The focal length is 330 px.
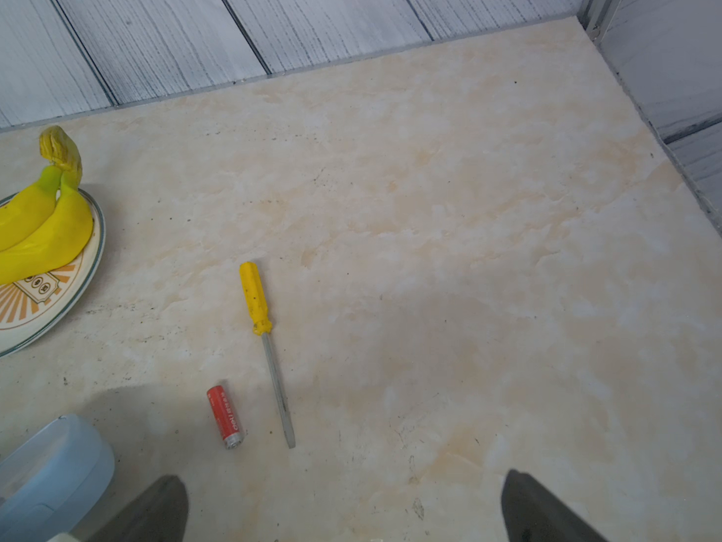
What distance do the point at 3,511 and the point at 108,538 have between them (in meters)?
0.202

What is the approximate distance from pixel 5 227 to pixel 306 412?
0.317 m

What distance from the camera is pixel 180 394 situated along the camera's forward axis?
271 millimetres

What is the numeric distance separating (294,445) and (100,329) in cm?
22.2

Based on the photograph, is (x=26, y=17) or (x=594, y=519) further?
(x=26, y=17)

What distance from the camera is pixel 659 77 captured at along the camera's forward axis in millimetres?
392

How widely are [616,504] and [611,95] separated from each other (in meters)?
0.374

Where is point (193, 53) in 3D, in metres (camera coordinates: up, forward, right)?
(0.274, 0.453, -0.228)

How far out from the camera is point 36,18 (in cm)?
40.0

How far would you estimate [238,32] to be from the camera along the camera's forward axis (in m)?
0.443

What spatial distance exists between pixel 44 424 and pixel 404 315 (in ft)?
1.071

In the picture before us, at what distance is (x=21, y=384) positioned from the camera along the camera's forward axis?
0.942 ft

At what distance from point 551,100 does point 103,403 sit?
1.746 ft

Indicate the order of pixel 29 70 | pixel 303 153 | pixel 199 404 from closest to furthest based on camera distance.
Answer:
pixel 199 404, pixel 303 153, pixel 29 70

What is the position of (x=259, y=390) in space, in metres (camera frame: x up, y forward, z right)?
(-0.094, 0.268, -0.085)

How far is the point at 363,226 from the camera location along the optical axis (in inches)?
13.11

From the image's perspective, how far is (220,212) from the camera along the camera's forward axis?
1.179ft

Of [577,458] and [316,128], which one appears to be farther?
[316,128]

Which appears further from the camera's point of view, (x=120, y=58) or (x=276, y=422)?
(x=120, y=58)

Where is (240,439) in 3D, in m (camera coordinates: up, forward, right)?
(-0.121, 0.244, -0.093)

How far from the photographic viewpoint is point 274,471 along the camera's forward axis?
24.0cm

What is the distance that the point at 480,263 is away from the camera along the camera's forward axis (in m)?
0.304

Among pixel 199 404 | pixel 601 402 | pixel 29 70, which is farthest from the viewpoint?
pixel 29 70
